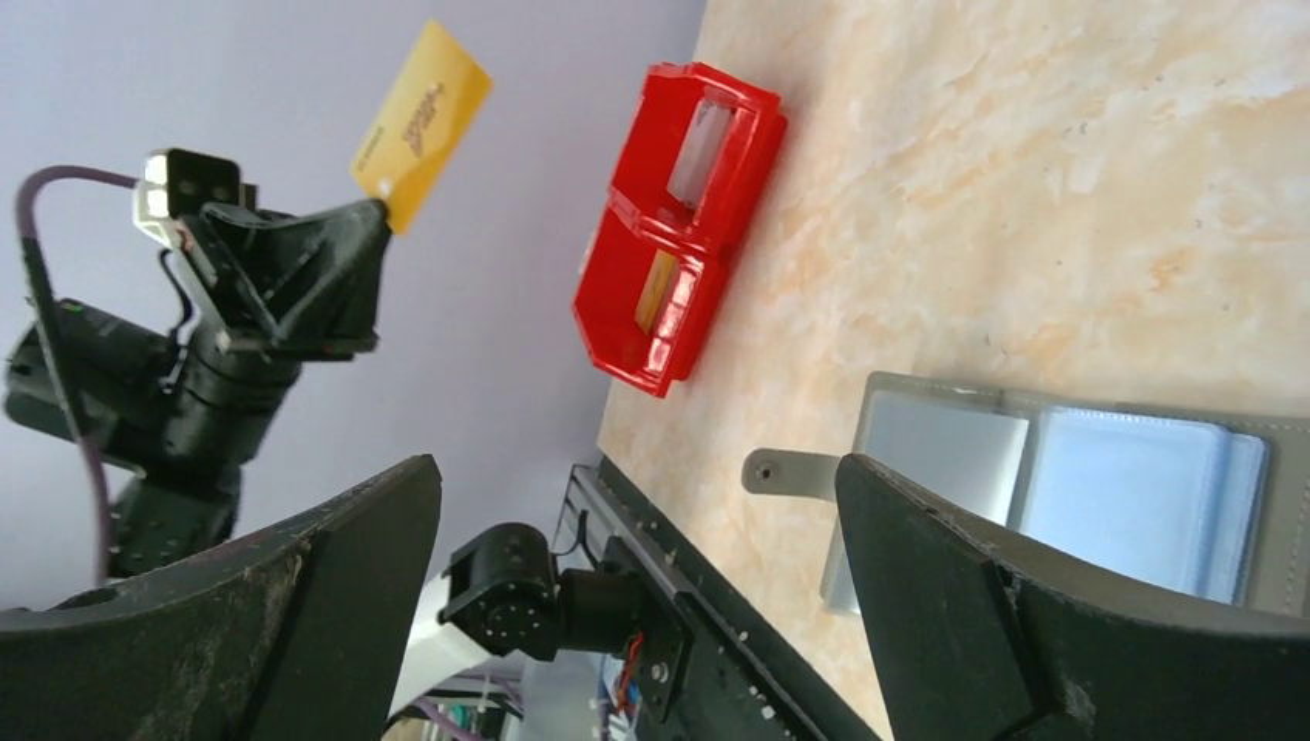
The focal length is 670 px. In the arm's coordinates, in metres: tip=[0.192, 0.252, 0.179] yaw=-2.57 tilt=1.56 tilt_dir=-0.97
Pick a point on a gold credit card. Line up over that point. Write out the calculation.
Gold credit card: at (444, 84)
Where the gripper would land: (1142, 581)
Error right in the image ~ -0.051 m
Error up in the image ~ 0.200 m
Image right, in the arm's axes = (cos(yaw), sin(yaw)) = (cos(-2.57), sin(-2.57)) = (-0.841, -0.541)
Image up, in the arm's axes = (-sin(yaw), cos(yaw)) = (0.541, -0.841)
Move = error right * image right + error up * image up = -0.051 * (-0.841, -0.541) + 0.200 * (0.541, -0.841) = (0.151, -0.141) m
Goal = tip + move = (0.192, 0.252) + (0.151, -0.141) = (0.343, 0.111) m
Distance to move = sqrt(0.151**2 + (-0.141)**2) = 0.207 m
Lined up to begin with (within 0.02 m)? 0.207 >= 0.02, so no
